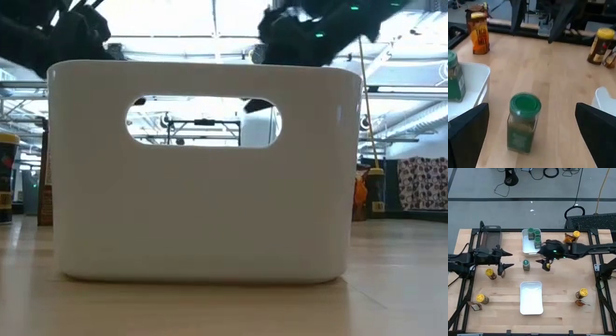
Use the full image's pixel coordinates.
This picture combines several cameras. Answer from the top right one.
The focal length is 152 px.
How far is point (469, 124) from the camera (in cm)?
7.4
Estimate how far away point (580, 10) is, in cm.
22.4
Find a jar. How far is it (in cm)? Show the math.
Pixel: (523, 122)
Edges: (508, 118), (535, 125)
Apparent span = √((535 - 508)² + (125 - 118)²) = 28 px
True span ≈ 4.0 cm
Distance = focal length · true span / apparent span = 152 · 4.0 / 28 = 21.7 cm
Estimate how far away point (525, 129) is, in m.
0.211
